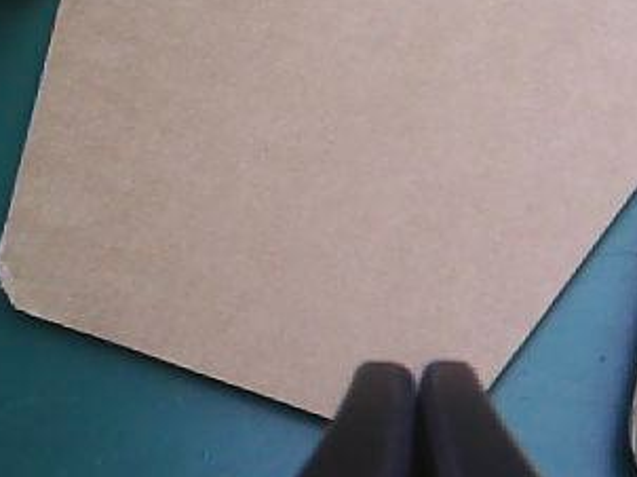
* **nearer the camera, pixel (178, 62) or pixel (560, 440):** pixel (560, 440)
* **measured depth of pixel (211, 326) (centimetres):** 25.4
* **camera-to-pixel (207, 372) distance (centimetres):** 25.0
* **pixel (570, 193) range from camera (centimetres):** 26.3
